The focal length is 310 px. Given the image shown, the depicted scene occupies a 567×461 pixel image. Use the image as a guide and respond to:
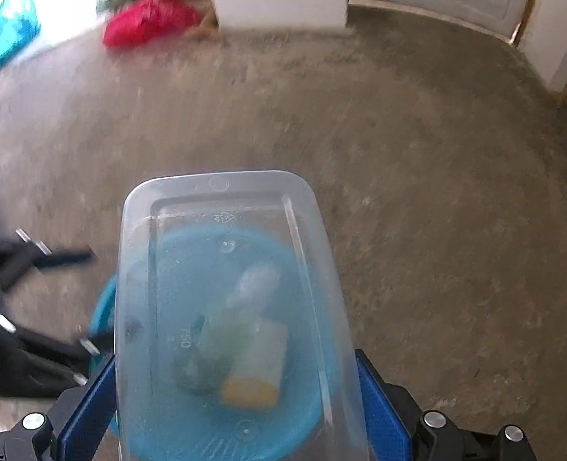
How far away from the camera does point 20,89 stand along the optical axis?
2.878 ft

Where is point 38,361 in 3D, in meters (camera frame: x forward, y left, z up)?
(0.129, 0.140, -0.073)

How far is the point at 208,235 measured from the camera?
126 mm

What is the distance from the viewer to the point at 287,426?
0.317 feet

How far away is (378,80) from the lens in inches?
28.37

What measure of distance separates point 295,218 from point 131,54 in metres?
1.044

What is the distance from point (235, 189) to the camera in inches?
5.42

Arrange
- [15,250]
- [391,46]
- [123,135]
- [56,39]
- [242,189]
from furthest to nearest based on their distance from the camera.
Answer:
[56,39], [391,46], [123,135], [15,250], [242,189]

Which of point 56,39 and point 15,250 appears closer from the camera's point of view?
point 15,250

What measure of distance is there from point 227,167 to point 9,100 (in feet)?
3.705

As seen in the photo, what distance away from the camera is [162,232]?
122 millimetres

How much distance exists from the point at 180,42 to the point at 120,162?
502mm

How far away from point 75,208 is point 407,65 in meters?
0.930

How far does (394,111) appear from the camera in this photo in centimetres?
67.2

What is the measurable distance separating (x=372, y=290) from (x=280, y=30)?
2.628 feet

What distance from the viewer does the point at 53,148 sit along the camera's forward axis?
682mm

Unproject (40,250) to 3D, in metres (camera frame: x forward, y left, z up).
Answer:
(0.204, 0.199, -0.010)

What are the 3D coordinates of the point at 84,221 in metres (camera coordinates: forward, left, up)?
(0.571, 0.415, 0.030)

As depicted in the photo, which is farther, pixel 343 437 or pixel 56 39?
pixel 56 39

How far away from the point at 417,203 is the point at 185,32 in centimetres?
83.8

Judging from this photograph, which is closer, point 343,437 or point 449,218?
point 343,437

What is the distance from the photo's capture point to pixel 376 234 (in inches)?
21.26

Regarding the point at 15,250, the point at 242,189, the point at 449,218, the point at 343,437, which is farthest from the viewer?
the point at 449,218
